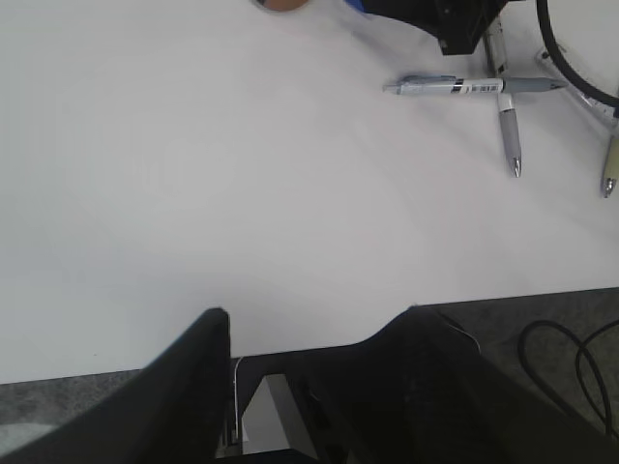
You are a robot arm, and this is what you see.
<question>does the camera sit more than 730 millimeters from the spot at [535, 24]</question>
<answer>no</answer>
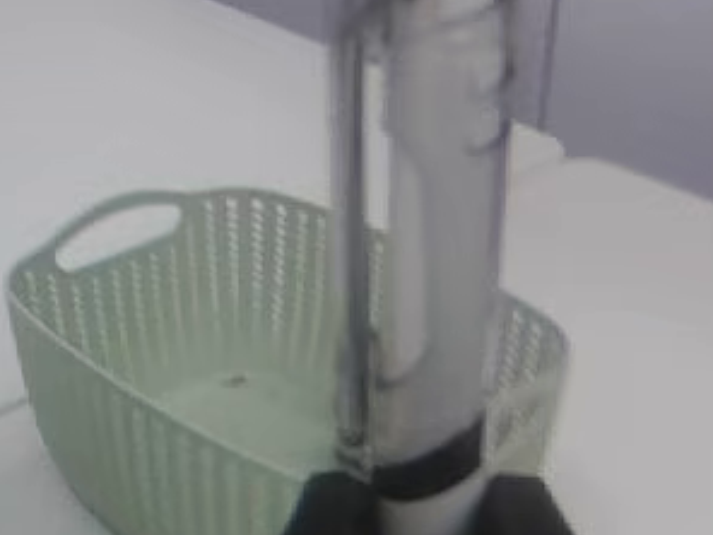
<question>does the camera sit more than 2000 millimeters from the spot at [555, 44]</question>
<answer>no</answer>
